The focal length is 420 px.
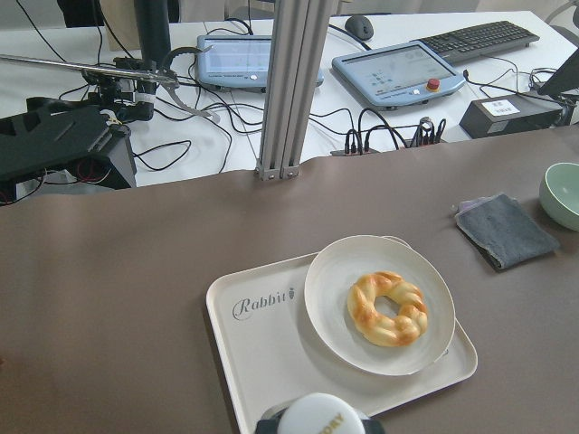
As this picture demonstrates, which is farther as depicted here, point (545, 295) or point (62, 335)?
point (545, 295)

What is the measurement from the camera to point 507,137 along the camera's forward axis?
2.766 ft

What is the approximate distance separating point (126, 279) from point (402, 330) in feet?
1.160

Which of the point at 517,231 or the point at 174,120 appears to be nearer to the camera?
the point at 517,231

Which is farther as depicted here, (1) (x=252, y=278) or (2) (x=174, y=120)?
(2) (x=174, y=120)

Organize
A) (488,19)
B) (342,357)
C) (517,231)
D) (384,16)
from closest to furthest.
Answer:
(342,357), (517,231), (384,16), (488,19)

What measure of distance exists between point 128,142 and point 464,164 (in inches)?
23.76

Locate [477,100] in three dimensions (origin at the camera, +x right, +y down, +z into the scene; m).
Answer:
(0.437, -0.277, 0.982)

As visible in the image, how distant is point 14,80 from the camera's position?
0.921 metres

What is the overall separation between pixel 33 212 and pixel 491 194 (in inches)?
28.48

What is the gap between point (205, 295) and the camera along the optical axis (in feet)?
1.781

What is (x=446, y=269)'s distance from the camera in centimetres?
61.9

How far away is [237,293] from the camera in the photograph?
21.56 inches

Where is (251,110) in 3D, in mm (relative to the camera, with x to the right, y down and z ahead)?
(-88, -247, 956)

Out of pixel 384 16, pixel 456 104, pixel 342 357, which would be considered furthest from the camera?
pixel 384 16

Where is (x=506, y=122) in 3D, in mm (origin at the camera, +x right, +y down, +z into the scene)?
(493, -221, 959)

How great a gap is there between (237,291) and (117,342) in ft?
0.504

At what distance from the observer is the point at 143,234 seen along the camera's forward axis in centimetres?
58.8

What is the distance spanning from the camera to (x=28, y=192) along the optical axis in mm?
719

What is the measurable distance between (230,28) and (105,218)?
0.775 meters

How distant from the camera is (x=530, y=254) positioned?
0.645 metres

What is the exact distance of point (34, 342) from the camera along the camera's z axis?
0.480 meters

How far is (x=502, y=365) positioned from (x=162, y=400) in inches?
16.44
